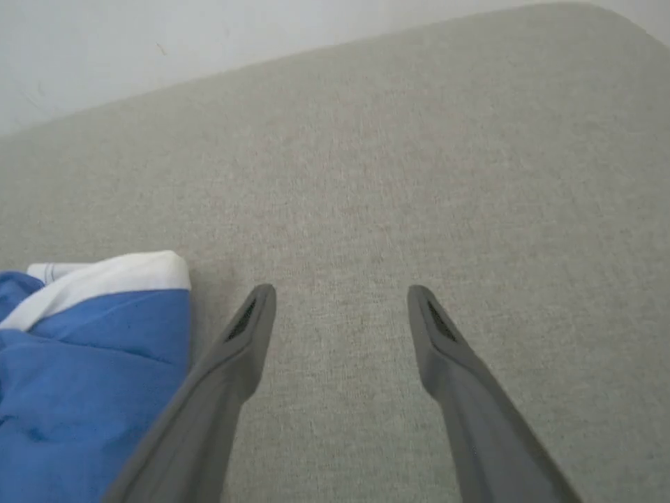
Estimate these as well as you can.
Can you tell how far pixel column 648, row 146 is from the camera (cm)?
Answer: 21.7 centimeters
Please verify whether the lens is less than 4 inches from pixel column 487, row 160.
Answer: No
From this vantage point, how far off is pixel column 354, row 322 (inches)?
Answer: 7.3 inches
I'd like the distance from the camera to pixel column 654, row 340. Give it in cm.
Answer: 15.4 centimeters
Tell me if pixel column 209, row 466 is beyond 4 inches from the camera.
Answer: No
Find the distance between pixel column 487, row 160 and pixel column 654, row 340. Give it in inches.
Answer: 5.4 inches
